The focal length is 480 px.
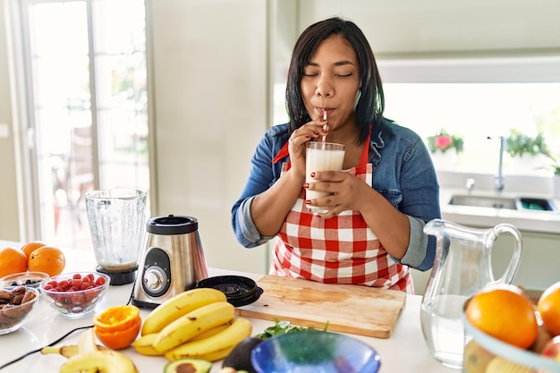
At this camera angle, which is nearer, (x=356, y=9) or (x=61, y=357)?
(x=61, y=357)

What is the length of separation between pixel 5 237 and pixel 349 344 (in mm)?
2981

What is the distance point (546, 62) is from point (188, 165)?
5.91 ft

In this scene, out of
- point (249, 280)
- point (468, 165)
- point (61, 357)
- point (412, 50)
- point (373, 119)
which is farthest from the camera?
point (468, 165)

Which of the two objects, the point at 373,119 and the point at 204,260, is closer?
the point at 204,260

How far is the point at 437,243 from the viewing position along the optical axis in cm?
88

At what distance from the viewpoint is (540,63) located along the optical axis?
2.27 meters

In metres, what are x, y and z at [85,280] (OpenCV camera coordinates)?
(-0.45, 0.21, 1.10)

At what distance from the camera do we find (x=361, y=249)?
1312 mm

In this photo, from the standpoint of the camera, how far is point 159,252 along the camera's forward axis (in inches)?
42.0

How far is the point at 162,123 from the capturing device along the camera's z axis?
100 inches

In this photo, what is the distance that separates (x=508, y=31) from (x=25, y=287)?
208 cm

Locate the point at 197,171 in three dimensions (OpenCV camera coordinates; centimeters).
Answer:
(-43, -8, 251)

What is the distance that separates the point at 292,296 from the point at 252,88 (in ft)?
4.69

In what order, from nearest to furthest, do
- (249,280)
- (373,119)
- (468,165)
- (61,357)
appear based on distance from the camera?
1. (61,357)
2. (249,280)
3. (373,119)
4. (468,165)

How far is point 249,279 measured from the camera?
1.15 metres

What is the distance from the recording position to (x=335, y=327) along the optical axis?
997mm

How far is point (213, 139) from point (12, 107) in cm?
144

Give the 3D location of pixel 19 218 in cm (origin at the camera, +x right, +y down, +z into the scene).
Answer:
(-166, 20, 306)

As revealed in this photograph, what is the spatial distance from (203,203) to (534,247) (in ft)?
5.10

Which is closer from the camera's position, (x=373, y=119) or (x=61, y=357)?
(x=61, y=357)

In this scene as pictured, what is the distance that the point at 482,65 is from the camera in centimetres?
233

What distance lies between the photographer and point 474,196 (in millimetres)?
2502
